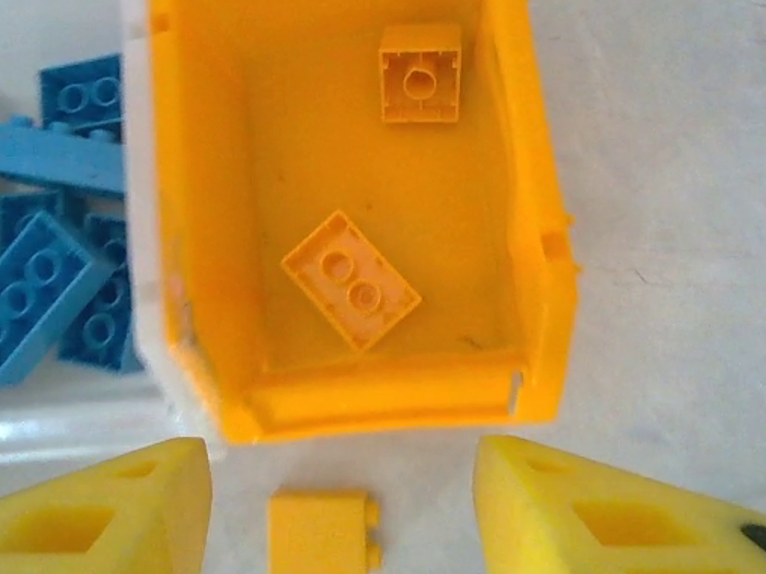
**Question:** Between the yellow-orange container at (539, 183) and the image centre, which has the larger pixel x-coordinate, the centre or the object?
**Answer:** The object.

**Question:** Cropping away the half of the image with the part of the yellow-orange container at (539, 183), which half would be kept, left or right?
**Answer:** Left.

